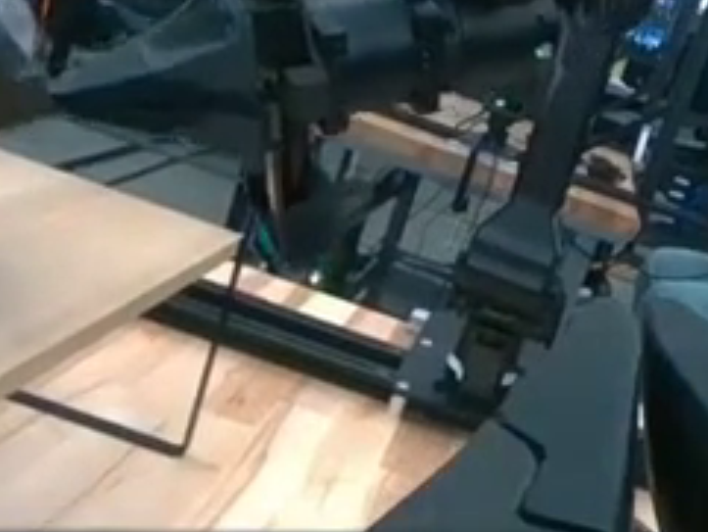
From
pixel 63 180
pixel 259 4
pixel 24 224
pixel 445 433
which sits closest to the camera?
pixel 259 4

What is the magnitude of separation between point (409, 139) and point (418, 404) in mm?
1281

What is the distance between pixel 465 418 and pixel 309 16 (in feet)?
1.414

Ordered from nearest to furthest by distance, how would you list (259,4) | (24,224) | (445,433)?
1. (259,4)
2. (24,224)
3. (445,433)

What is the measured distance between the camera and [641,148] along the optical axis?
8.257 feet

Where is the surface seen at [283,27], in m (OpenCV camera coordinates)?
(-0.027, -0.097, 0.393)

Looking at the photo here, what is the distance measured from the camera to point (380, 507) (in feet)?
2.071

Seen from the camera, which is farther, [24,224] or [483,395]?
[483,395]

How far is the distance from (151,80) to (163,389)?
359 mm

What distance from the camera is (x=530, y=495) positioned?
63mm

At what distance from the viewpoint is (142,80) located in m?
0.393

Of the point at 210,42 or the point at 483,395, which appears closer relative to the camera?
the point at 210,42

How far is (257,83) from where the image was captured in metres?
0.407

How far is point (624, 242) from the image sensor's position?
1874 mm

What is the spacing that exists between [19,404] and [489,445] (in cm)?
61.8

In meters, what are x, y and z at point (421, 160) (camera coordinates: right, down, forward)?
(0.143, -0.218, 1.967)

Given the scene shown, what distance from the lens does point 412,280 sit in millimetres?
3011

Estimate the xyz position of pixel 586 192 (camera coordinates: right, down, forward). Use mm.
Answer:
(481, -150, 1927)

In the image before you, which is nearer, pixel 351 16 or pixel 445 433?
pixel 351 16

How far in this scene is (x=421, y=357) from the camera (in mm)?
805

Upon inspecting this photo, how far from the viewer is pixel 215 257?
1.838 feet

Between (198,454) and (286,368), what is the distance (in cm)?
16.0

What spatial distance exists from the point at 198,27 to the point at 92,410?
33.9cm
